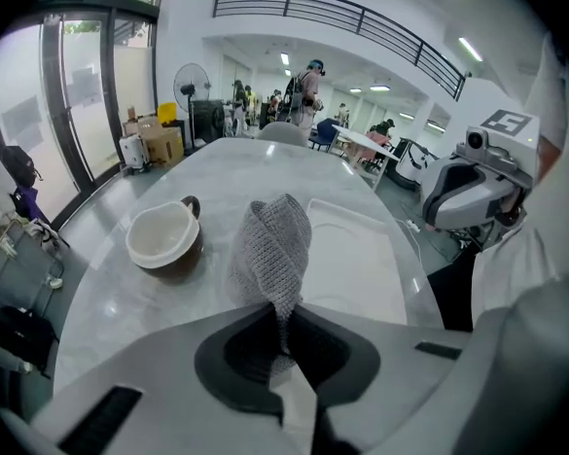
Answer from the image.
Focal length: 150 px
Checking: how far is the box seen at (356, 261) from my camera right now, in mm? Approximately 168 mm.
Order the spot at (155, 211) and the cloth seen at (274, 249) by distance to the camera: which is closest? the cloth seen at (274, 249)
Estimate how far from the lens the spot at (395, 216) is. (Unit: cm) It's 190.7 cm away.
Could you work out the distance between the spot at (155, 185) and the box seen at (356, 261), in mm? Around 472 mm.
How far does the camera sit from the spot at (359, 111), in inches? Estimated at 157.0 in.
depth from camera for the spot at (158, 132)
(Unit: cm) It's roughly 150.4 cm from the lens.
